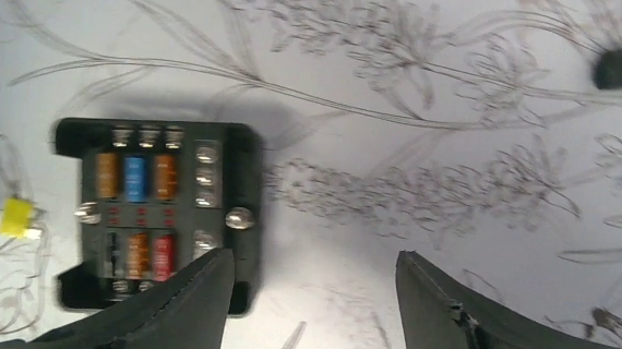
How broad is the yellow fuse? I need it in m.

0.013 meters

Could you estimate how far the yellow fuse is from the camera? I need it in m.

0.216 meters

